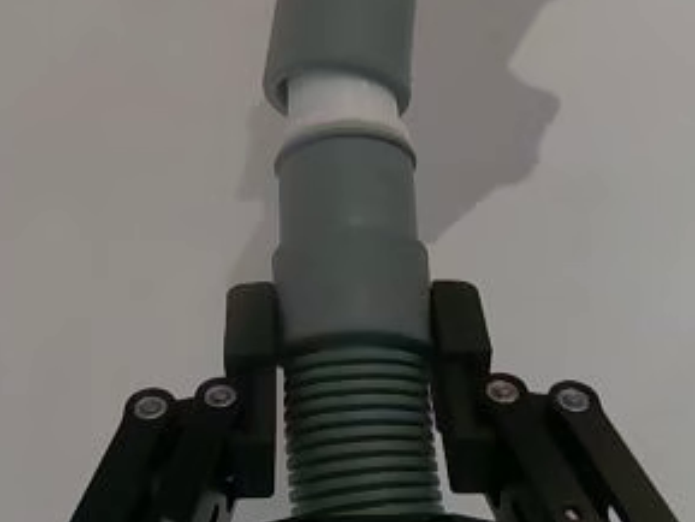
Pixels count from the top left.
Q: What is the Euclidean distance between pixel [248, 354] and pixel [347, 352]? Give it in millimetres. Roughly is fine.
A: 16 millimeters
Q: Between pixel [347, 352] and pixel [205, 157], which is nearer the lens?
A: Pixel [347, 352]
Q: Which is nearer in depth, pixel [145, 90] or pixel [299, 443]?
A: Pixel [299, 443]
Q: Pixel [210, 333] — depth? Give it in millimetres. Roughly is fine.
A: 327 millimeters
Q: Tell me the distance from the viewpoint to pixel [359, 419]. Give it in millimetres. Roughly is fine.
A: 155 millimeters
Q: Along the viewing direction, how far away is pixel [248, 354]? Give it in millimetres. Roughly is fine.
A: 157 millimeters
